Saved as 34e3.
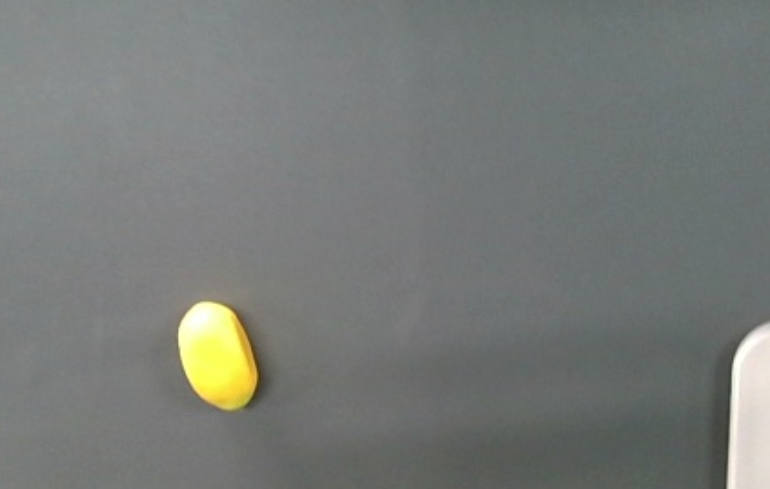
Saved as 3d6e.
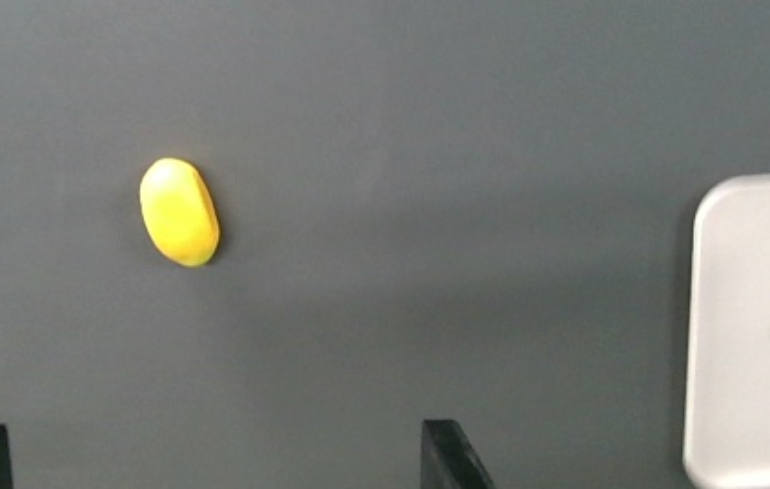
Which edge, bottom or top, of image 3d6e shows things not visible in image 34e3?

Bottom.

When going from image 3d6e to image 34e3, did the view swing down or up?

Up.

